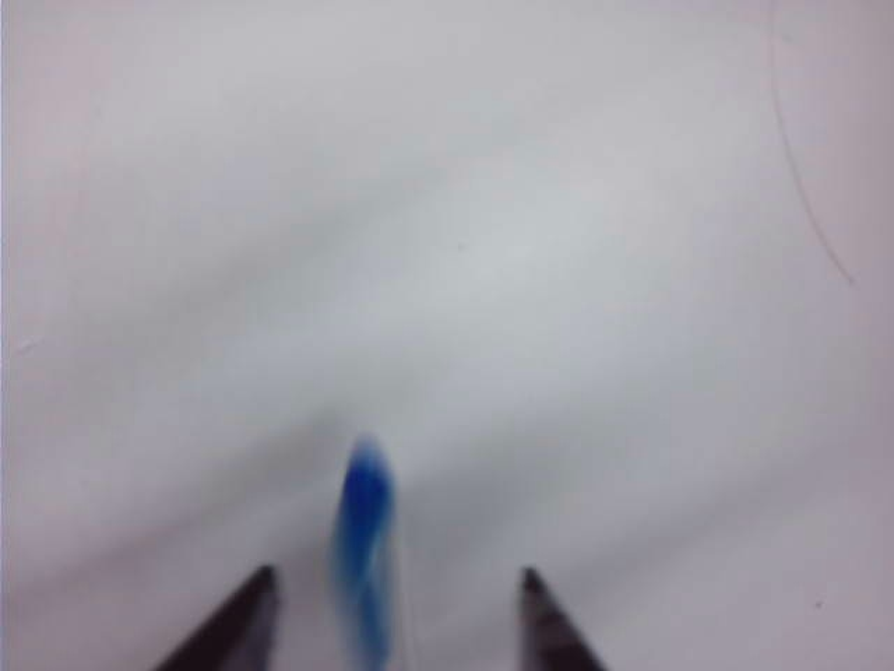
<question>Is the cap at (366,537) on the gripper's right or left side?</question>
<answer>left</answer>
<question>Along the gripper's pointing direction, how far is the fingertip plane from the cap at (366,537)?</question>
<answer>4.5 cm</answer>
